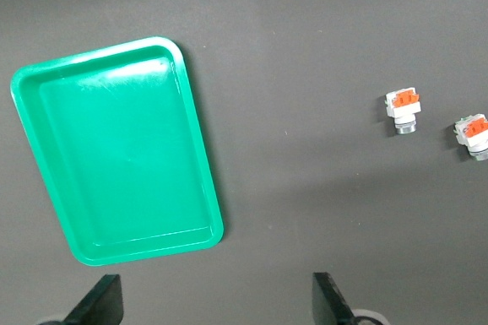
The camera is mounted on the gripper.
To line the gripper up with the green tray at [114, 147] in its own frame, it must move 0.07 m up.
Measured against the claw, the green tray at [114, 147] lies left.
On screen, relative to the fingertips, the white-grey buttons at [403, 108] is higher.
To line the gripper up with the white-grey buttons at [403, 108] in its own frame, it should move 0.24 m to the right and 0.12 m up.
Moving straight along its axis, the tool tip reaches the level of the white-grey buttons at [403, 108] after 0.31 m.
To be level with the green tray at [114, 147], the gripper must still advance 0.36 m.
